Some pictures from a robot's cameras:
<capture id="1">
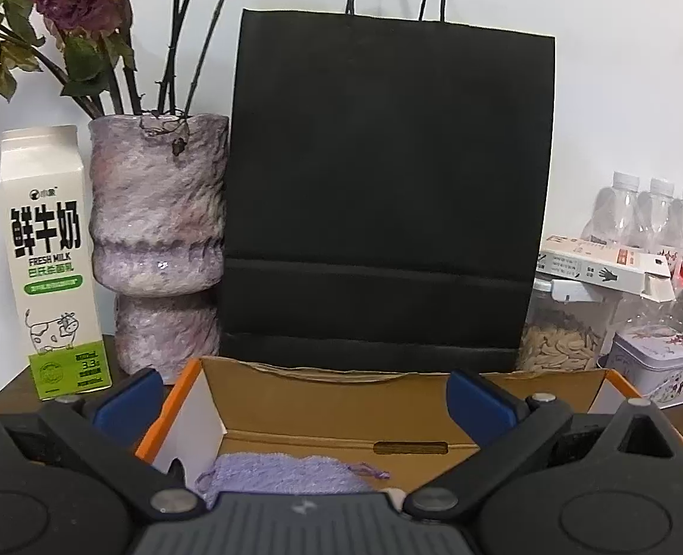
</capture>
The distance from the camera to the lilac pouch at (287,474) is 10.5 in.
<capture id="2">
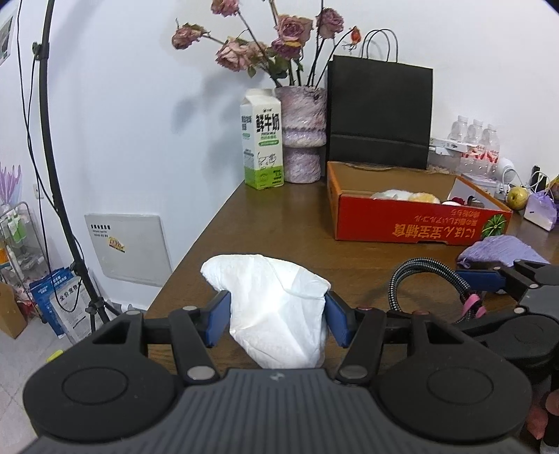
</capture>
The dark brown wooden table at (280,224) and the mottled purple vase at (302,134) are 10.3 in apart.
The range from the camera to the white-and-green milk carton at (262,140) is 22.1 in.
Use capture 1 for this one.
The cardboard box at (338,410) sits 12.6 in from the camera.
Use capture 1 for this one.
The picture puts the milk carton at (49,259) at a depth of 11.9 in.
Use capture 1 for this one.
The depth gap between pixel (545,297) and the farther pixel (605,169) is 3.1 in.
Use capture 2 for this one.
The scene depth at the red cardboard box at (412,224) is 14.0 in.
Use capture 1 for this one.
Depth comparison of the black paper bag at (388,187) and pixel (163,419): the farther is the black paper bag at (388,187).
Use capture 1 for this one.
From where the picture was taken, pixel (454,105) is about 12.4 in away.
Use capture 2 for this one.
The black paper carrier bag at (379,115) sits 21.6 in from the camera.
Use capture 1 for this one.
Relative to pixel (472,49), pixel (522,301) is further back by 2.2 in.
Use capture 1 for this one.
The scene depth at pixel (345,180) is 13.2 in.
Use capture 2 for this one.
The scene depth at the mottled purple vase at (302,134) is 22.9 in.
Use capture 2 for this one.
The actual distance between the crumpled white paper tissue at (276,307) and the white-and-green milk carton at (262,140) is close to 19.3 in.
